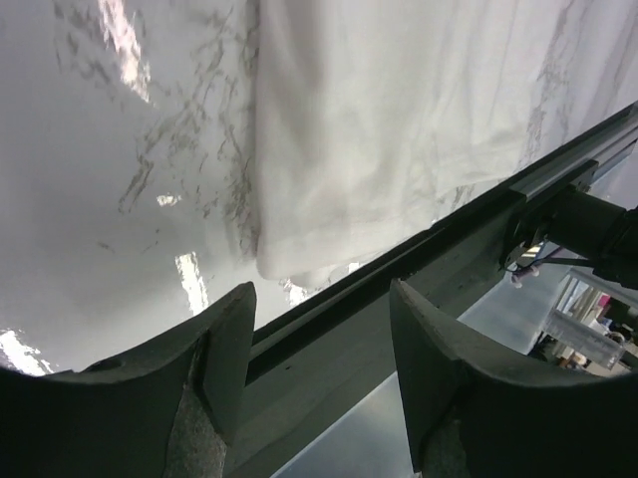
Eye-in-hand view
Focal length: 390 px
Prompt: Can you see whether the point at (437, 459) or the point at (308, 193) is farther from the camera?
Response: The point at (308, 193)

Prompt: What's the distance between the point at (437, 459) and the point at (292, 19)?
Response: 5.3 inches

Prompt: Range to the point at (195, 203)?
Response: 5.5 inches

